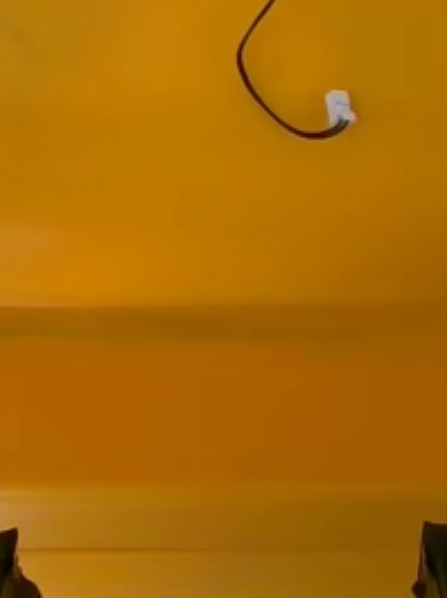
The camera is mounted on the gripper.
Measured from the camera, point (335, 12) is 20 cm away.
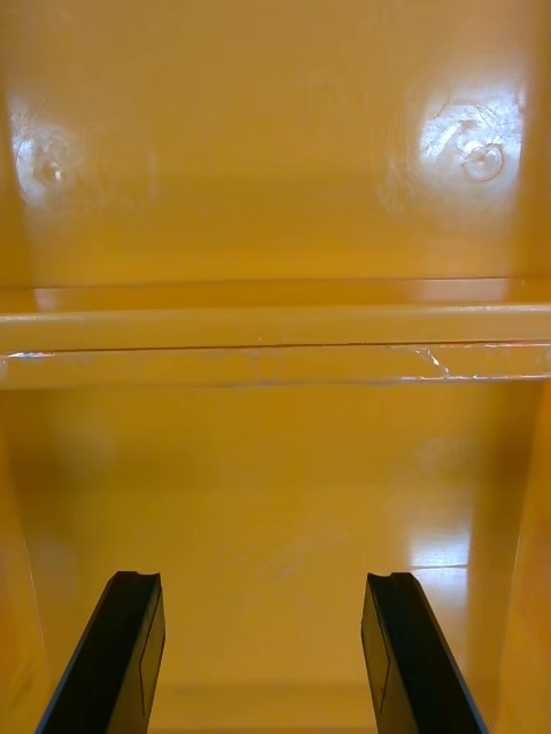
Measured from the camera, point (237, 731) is 31 cm away.
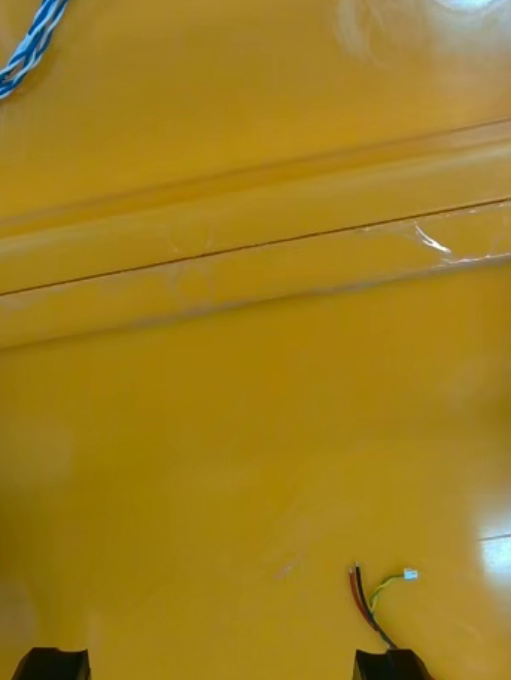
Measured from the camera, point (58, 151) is 22 cm away.
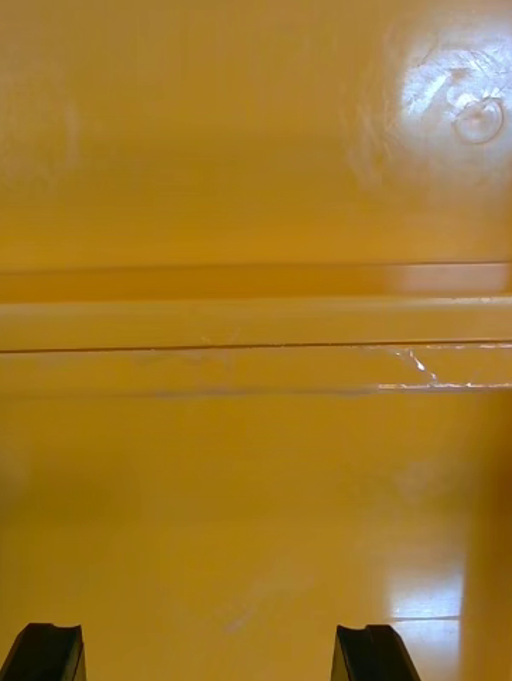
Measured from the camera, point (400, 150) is 23 cm away.
